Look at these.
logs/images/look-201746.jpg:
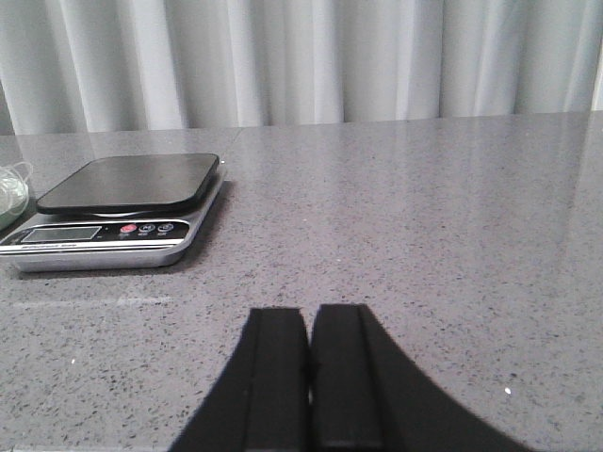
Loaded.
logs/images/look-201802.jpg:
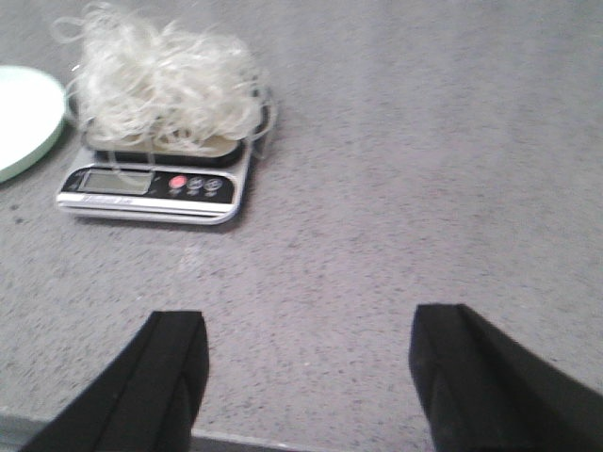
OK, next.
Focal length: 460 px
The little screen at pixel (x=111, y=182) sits 38 cm from the camera.
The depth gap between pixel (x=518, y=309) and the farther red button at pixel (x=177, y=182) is 5 cm.
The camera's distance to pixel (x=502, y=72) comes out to 52 cm.
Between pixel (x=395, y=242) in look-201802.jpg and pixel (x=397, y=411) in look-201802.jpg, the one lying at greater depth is pixel (x=395, y=242) in look-201802.jpg.
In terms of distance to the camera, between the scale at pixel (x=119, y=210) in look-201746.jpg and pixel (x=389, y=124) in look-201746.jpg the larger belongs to pixel (x=389, y=124) in look-201746.jpg.
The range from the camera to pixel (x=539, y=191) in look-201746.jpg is 45 cm.
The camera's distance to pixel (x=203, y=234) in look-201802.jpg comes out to 37 cm.
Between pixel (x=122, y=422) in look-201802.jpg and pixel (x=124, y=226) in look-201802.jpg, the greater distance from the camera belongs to pixel (x=124, y=226) in look-201802.jpg.
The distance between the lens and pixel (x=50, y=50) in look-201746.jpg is 78 cm.
